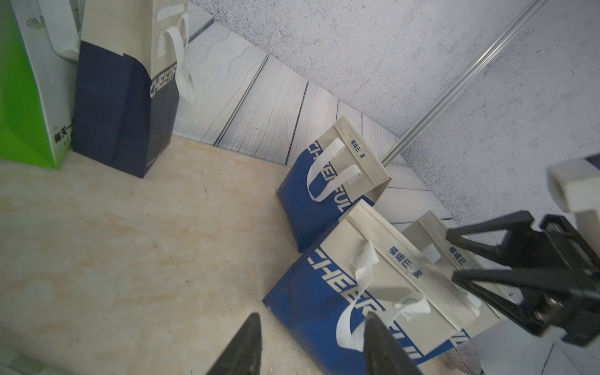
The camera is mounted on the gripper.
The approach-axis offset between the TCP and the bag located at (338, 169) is 14 in.
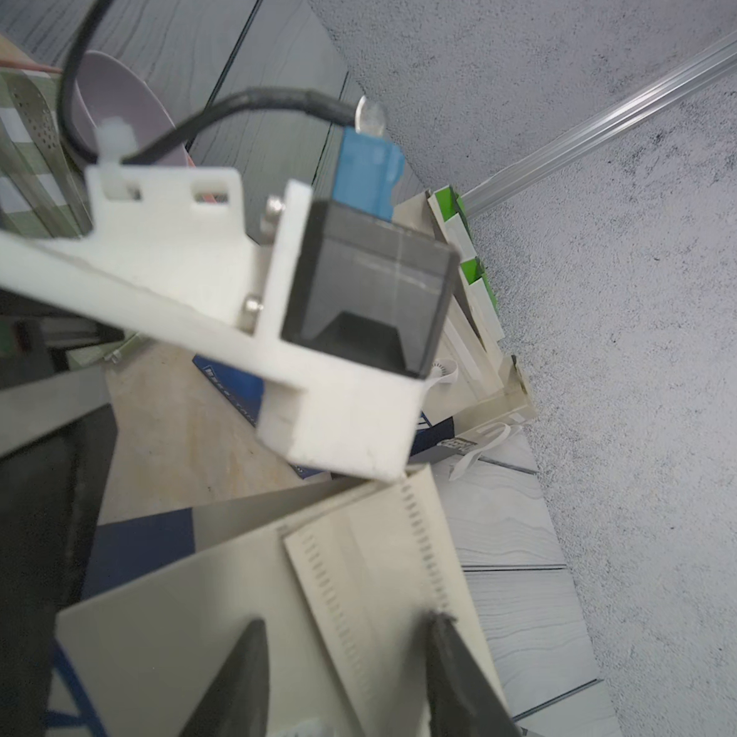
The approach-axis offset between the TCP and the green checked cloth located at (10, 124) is 12 in.
